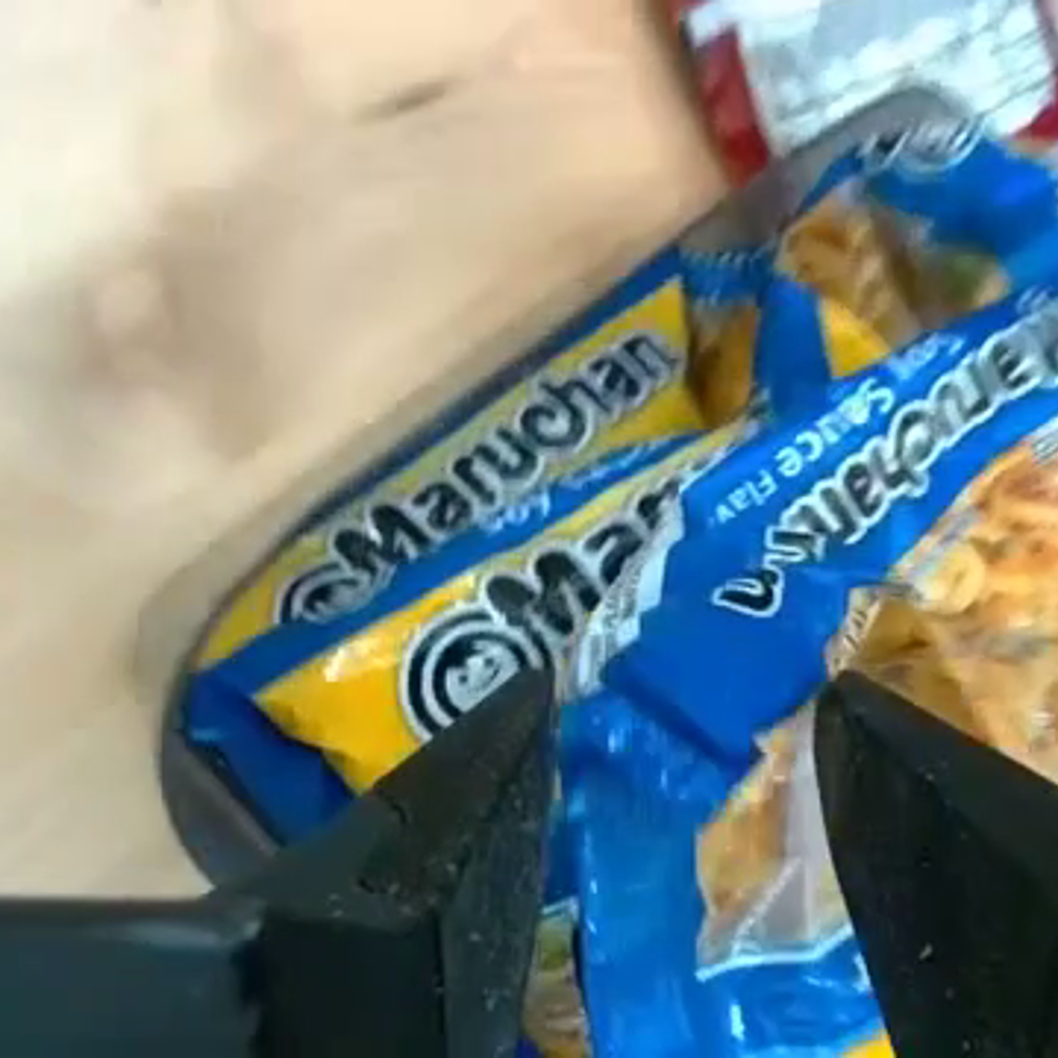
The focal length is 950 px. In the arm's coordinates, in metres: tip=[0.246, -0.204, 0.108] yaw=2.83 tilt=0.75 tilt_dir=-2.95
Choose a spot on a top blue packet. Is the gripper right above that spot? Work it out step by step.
Top blue packet: pixel (909, 504)
Where the gripper would land: (606, 688)
Error right in the picture ≈ 0.043 m
Error up in the picture ≈ 0.024 m
Picture right, in the arm's axes = (cos(yaw), sin(yaw)) = (cos(2.83), sin(2.83)) = (-0.952, 0.307)
Picture up, in the arm's axes = (-sin(yaw), cos(yaw)) = (-0.307, -0.952)
Move = error right · picture right + error up · picture up = 0.043 · (-0.952, 0.307) + 0.024 · (-0.307, -0.952) = (-0.048, -0.010) m
New position = tip + move = (0.246, -0.204) + (-0.048, -0.010) = (0.198, -0.214) m
Distance to move = √((-0.048)² + (-0.010)²) = 0.049 m
Lined up (within 0.02 m)? 0.049 ≥ 0.02, so no
